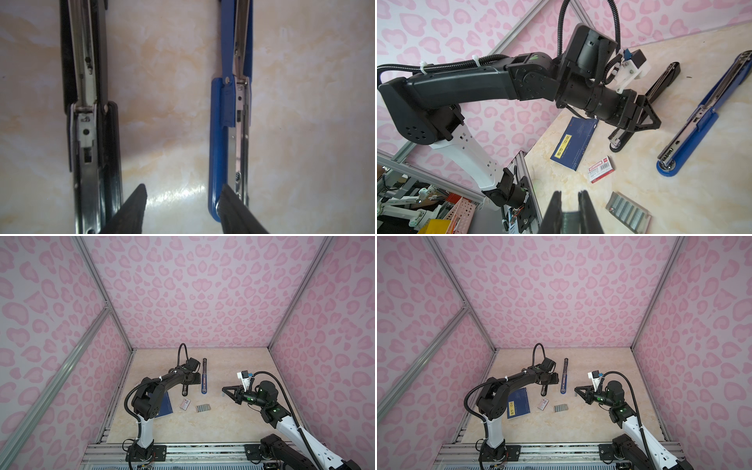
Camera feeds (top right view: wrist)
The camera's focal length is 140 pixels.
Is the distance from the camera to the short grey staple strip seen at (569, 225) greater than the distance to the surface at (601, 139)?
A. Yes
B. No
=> B. No
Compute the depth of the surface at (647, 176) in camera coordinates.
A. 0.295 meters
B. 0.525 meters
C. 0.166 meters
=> A. 0.295 meters
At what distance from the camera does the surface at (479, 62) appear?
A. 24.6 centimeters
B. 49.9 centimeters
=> A. 24.6 centimeters
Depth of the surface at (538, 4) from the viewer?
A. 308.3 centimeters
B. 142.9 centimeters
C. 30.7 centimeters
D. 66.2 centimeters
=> D. 66.2 centimeters
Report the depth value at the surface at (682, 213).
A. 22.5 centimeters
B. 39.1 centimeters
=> A. 22.5 centimeters
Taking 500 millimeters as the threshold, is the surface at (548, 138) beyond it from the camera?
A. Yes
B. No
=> A. Yes
